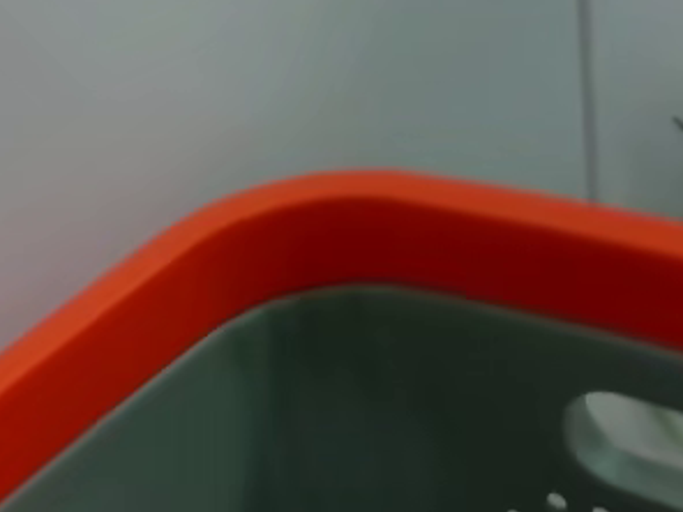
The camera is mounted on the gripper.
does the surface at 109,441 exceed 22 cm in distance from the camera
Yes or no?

Yes.

